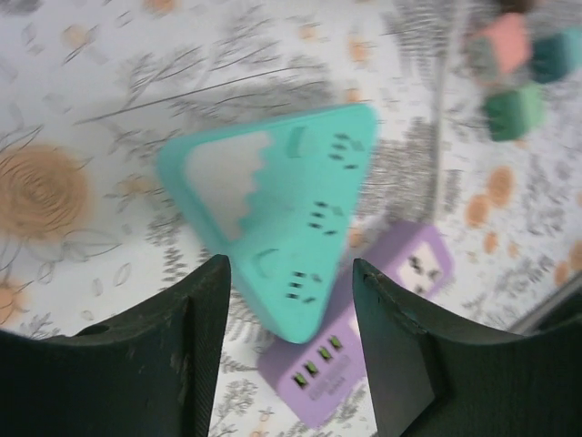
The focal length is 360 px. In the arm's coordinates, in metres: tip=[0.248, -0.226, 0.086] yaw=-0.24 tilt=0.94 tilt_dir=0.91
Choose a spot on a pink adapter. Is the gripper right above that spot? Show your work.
Pink adapter: at (314, 373)
Spot straight below the gripper: (256, 253)
Offset right in the picture ≈ 0.044 m
Offset up in the picture ≈ -0.080 m
Picture right, in the arm's axes = (cos(yaw), sin(yaw)) = (cos(-0.24), sin(-0.24)) = (0.971, -0.238)
Picture up, in the arm's axes = (-sin(yaw), cos(yaw)) = (0.238, 0.971)
Move = offset right × picture right + offset up × picture up = 0.044 × (0.971, -0.238) + (-0.080) × (0.238, 0.971) = (0.024, -0.088) m
Target = tip + move = (0.248, -0.226) + (0.024, -0.088) = (0.272, -0.314) m
Length of the move = √(0.024² + (-0.088)²) = 0.091 m
Lined up (within 0.02 m)? 0.091 ≥ 0.02, so no
